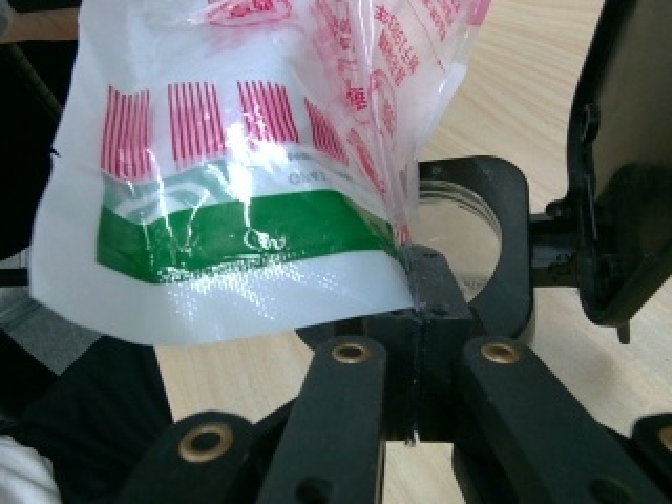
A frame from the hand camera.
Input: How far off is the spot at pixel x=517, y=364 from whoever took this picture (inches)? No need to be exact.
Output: Around 3 inches.
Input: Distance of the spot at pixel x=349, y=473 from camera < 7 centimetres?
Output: Yes.
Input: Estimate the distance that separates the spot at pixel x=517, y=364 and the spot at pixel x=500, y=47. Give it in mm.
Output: Around 304 millimetres.
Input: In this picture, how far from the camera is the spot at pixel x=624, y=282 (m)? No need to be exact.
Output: Around 0.08 metres.
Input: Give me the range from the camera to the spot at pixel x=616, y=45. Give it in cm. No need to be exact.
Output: Around 11 centimetres.
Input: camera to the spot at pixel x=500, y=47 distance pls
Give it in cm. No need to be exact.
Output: Around 31 centimetres.
